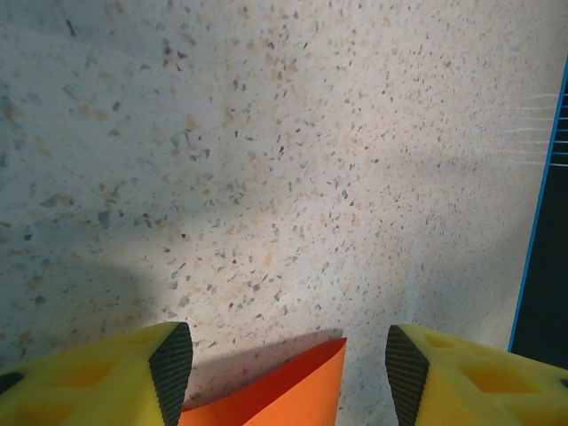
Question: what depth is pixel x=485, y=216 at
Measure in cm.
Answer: Somewhere near 32.3cm.

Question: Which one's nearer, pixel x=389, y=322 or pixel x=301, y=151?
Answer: pixel x=301, y=151

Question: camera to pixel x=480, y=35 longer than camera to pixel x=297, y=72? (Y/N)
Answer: Y.

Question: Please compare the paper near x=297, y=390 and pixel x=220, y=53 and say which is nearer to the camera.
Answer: Pixel x=220, y=53 is the nearer one.

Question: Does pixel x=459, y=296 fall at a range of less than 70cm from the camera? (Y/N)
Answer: Y.

